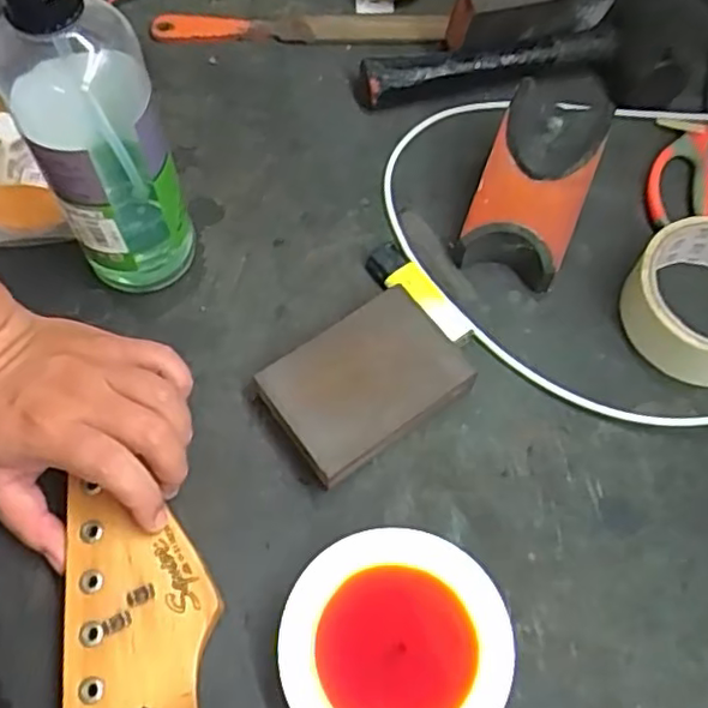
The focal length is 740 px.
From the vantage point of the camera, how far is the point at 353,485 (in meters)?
0.398

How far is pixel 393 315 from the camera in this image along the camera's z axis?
409 millimetres

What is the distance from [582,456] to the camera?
40.2 cm

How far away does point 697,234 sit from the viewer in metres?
0.426

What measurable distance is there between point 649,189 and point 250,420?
293 mm

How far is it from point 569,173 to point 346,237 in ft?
0.449

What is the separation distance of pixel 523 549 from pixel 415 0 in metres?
0.402

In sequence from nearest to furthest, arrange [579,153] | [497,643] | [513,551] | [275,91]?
[497,643] < [513,551] < [579,153] < [275,91]

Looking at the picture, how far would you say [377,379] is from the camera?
39.4 centimetres

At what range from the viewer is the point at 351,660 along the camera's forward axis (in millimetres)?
351

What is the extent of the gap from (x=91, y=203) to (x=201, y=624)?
210 millimetres

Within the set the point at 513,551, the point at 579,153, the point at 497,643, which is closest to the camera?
the point at 497,643

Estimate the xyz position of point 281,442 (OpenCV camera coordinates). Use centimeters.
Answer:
(-4.0, 4.9, 40.6)

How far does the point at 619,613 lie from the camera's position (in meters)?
0.368

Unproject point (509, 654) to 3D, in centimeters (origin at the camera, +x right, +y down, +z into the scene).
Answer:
(7.1, 13.8, 33.9)

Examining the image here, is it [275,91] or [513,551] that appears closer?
[513,551]

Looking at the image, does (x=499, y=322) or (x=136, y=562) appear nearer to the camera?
(x=136, y=562)

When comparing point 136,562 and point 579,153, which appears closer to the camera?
point 136,562

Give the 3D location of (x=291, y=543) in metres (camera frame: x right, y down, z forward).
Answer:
(-0.033, 0.098, 0.383)

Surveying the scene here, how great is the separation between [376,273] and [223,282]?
0.305ft

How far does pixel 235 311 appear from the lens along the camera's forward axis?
442mm

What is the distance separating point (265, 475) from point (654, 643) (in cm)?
21.3

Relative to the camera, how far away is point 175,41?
1.742ft
